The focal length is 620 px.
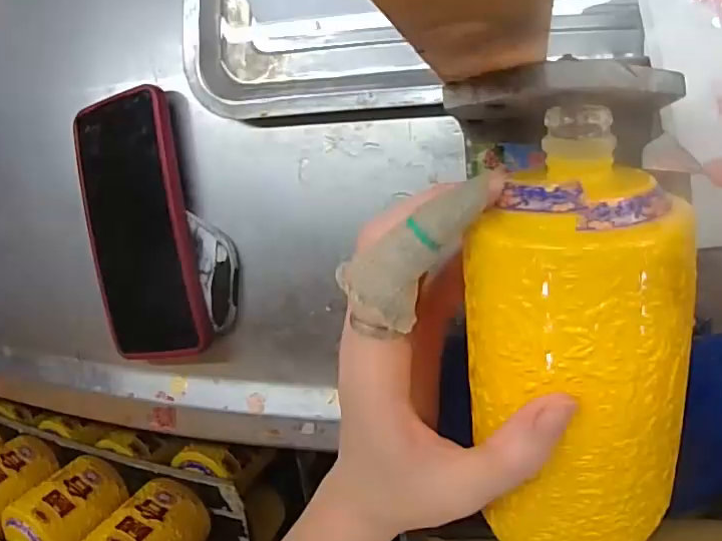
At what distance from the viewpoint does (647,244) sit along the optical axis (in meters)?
0.184

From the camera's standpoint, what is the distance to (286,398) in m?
0.382

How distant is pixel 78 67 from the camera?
0.400 meters

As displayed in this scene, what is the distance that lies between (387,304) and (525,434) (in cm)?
6.5

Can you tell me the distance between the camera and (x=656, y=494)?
0.733ft

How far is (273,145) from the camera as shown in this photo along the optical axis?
1.177ft

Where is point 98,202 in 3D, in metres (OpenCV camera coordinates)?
(-0.177, -0.039, 0.385)

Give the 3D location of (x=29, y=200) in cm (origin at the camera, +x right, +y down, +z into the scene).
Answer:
(-25.9, -4.2, 42.9)

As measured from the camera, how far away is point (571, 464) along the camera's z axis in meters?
0.213

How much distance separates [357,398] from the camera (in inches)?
9.24

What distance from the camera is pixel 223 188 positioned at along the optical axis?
375 millimetres

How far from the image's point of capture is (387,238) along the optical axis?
0.704 feet

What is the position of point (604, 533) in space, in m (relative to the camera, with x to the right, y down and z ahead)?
(0.093, 0.112, 0.223)
